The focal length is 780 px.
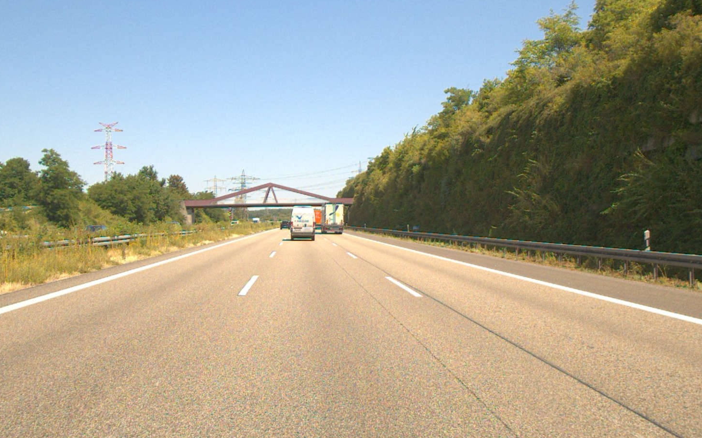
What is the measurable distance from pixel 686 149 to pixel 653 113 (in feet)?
8.67

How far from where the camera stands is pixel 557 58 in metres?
45.9

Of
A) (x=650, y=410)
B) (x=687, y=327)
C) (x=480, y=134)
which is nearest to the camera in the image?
(x=650, y=410)

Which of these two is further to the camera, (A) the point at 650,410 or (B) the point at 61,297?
(B) the point at 61,297

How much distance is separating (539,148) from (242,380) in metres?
39.7

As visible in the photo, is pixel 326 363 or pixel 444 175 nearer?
pixel 326 363

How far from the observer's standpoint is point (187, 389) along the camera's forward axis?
6949mm

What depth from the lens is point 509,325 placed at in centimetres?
1169

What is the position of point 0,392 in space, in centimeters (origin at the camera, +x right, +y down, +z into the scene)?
(-311, 147, 679)

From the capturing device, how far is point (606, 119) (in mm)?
35346

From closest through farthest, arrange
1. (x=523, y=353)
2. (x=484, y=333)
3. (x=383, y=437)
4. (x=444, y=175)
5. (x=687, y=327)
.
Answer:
(x=383, y=437) < (x=523, y=353) < (x=484, y=333) < (x=687, y=327) < (x=444, y=175)

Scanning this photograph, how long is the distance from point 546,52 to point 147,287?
41.3 m

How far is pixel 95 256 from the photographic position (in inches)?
1033

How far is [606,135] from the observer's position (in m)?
34.8

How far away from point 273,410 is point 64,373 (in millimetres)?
2645

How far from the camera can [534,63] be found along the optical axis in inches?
2005

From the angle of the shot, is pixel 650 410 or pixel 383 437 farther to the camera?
pixel 650 410

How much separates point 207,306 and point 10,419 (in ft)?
26.6

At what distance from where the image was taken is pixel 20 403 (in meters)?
6.37

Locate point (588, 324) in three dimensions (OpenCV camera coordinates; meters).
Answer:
(3.60, 1.53, 11.95)

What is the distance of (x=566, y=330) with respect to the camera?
447 inches

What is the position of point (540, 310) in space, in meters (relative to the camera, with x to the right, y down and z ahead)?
(3.31, 1.53, 13.79)

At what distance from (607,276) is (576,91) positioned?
1883 centimetres
